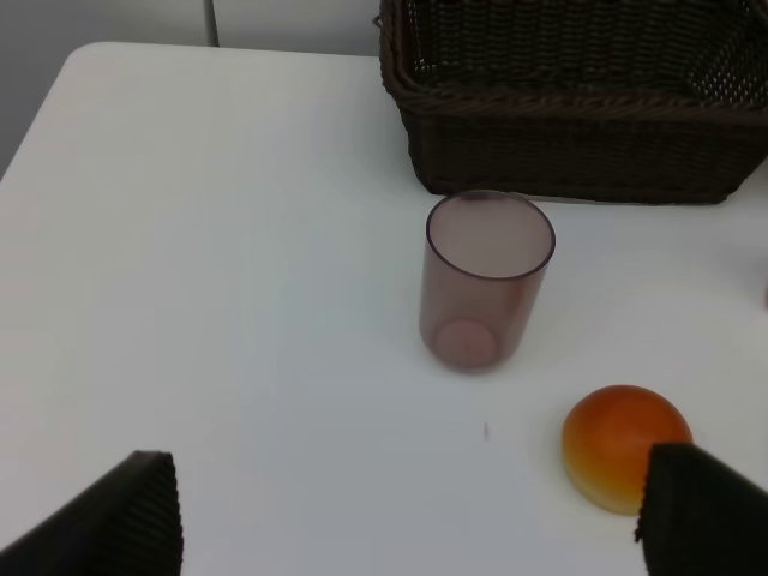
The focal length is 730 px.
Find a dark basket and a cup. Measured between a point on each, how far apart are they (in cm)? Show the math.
Dark basket: pixel (576, 108), depth ≈ 46.3 cm
Cup: pixel (486, 280), depth ≈ 37.8 cm
Offset across the image ≈ 12.8 cm
Depth offset = 46.3 - 37.8 = 8.5 cm
Total distance = √(offset across the image² + depth offset²) = √(12.8² + 8.5²) = 15.4 cm
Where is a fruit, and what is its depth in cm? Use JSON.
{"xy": [624, 445], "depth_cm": 38.2}
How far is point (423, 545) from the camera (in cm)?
38.7
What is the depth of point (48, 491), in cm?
39.7
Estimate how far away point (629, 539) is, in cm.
39.4
